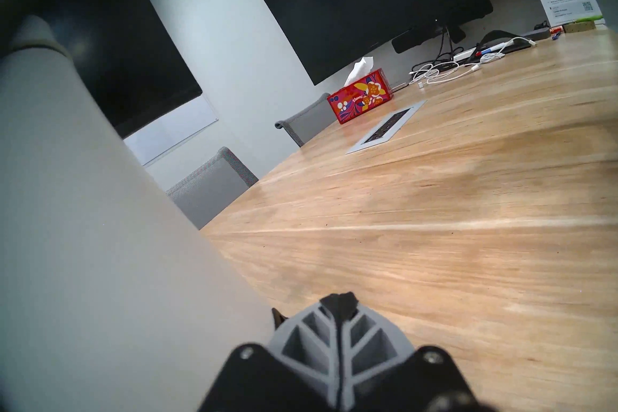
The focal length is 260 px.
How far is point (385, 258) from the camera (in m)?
0.229
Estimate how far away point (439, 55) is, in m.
1.105
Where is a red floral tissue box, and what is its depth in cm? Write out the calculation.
Location: (366, 92)
Edge pixels: (333, 110), (387, 82)
Apparent size = √((387 − 333)² + (110 − 82)²) = 61 px
Actual size ≈ 23.3 cm
Depth = focal length × actual size ÷ apparent size = 260 × 23.3 ÷ 61 = 99.3 cm
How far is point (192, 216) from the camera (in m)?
0.928
